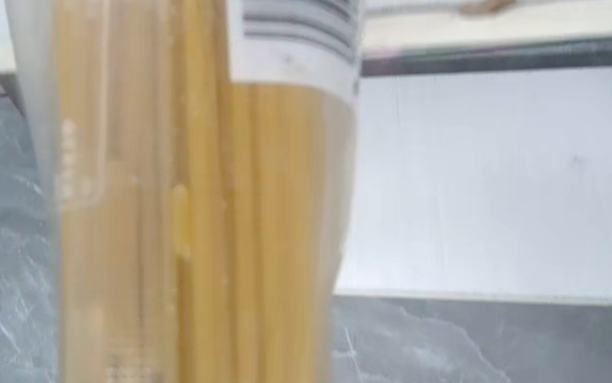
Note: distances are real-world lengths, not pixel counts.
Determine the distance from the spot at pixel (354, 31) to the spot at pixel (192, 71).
1 inch

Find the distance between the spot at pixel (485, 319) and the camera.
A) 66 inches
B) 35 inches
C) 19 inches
C

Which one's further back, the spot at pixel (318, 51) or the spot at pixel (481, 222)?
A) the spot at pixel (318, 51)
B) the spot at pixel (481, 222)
B

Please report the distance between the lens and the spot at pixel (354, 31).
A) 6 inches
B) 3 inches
B

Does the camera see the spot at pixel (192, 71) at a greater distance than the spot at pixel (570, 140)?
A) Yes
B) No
B

